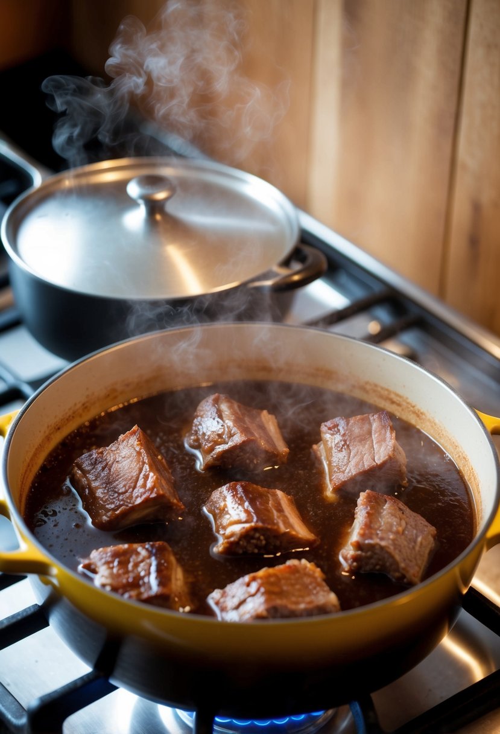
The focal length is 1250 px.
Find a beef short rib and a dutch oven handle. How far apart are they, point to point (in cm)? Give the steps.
Beef short rib: pixel (275, 594), depth ≈ 70.5 cm
Dutch oven handle: pixel (295, 274), depth ≈ 91.9 cm
Difference across the image ≈ 19.7 cm
Depth difference = 91.9 - 70.5 = 21.4 cm
Straight-line distance = √(difference across the image² + depth difference²) = √(19.7² + 21.4²) = 29.1 cm
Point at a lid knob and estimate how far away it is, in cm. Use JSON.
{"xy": [151, 192], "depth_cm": 94.9}
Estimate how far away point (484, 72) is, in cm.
95.8
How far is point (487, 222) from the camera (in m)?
1.01
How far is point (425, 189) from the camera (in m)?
1.05
